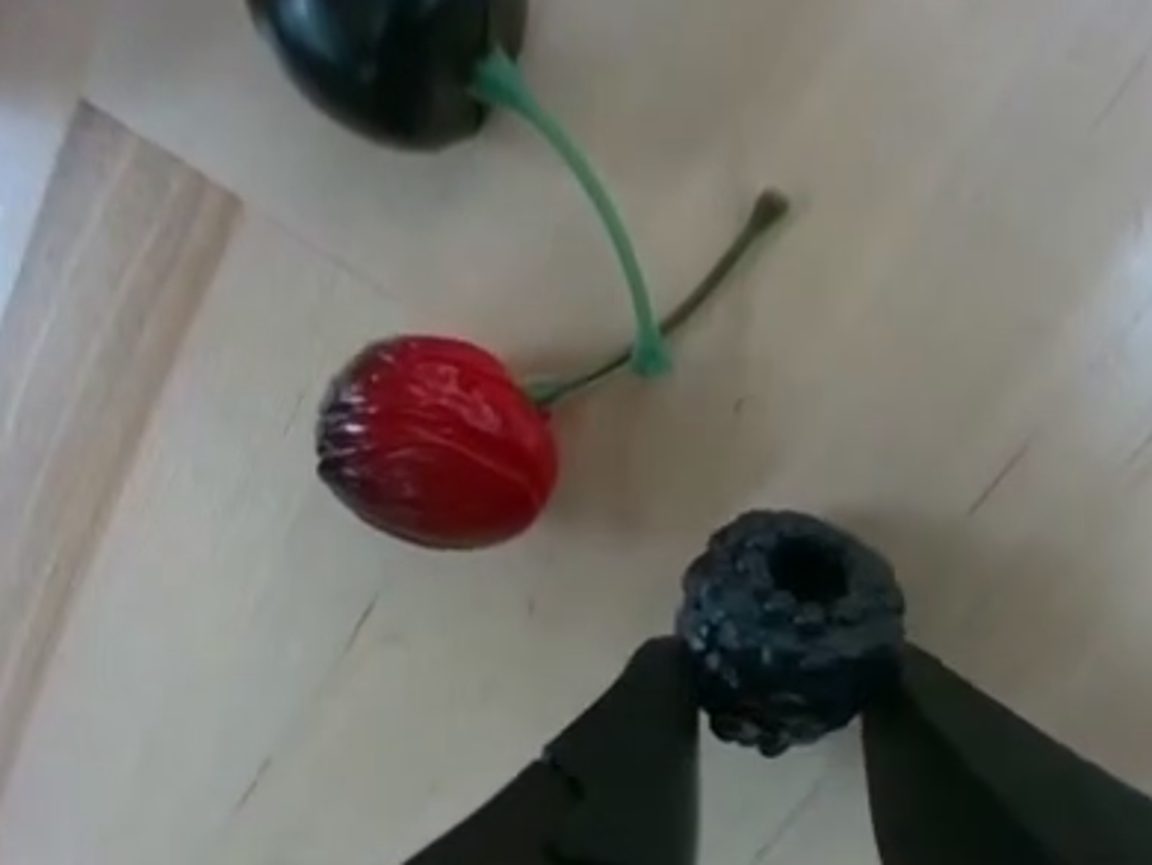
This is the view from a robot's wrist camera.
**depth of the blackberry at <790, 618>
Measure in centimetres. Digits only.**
9.8

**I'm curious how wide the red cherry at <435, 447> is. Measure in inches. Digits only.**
1.0

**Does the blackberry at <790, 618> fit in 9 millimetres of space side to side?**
Nope.

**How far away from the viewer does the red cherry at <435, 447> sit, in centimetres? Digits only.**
10.1

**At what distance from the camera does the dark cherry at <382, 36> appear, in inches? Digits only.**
3.5

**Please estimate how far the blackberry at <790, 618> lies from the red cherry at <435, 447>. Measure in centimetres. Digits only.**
4.1

